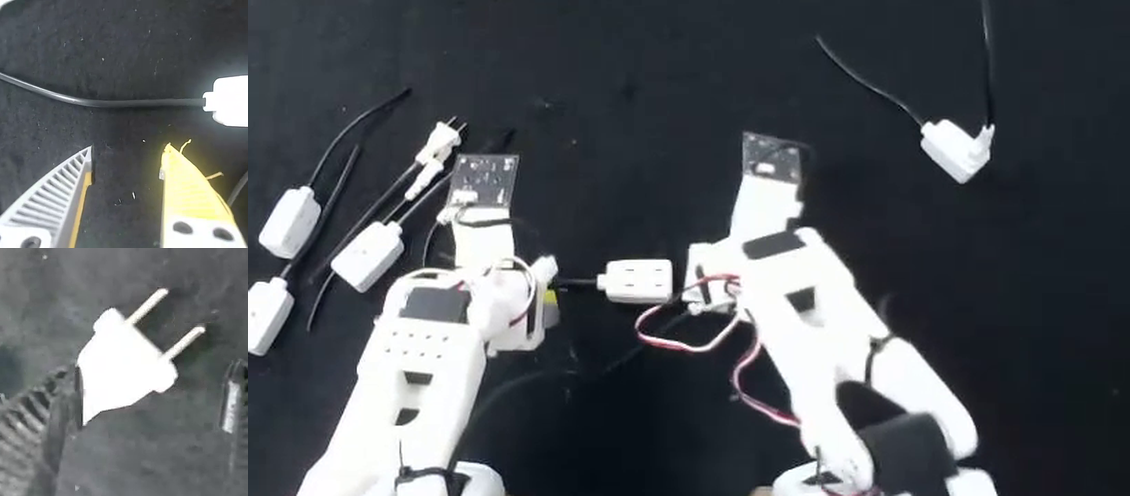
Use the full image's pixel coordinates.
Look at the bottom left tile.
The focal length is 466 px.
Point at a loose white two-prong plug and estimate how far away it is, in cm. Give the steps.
Position in the image: (130, 359)
Opposite edges: (115, 309), (151, 393)
Apparent size = √((151 - 115)² + (393 - 309)²) = 91 px
True size ≈ 2.4 cm
Distance = focal length × true size / apparent size = 466 × 2.4 / 91 = 12.3 cm
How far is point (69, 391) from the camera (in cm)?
11.3
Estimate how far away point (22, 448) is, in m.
0.095
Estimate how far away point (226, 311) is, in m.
0.119
